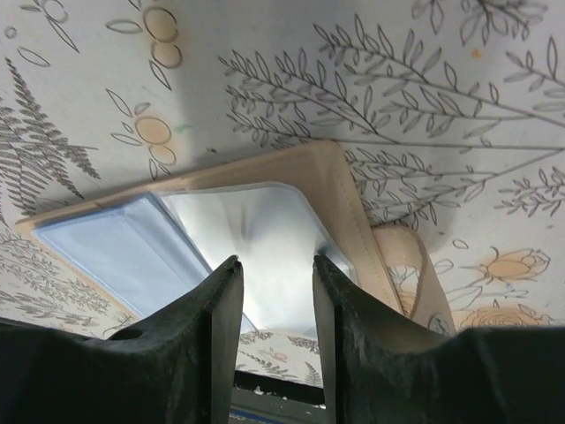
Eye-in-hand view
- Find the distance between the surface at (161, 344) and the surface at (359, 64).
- They're about 3.1 inches apart.
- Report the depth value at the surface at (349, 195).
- Maybe 5.0 inches.
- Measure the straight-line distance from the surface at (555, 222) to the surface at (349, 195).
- Estimated: 2.5 inches.
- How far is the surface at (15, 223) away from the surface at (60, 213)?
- Looks like 1.8 inches.
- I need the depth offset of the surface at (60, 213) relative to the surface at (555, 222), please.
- 2.1 inches.
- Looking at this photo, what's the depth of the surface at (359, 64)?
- Depth: 3.8 inches.
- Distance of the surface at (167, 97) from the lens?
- Its depth is about 4.6 inches.
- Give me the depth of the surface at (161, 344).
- Roughly 2.6 inches.
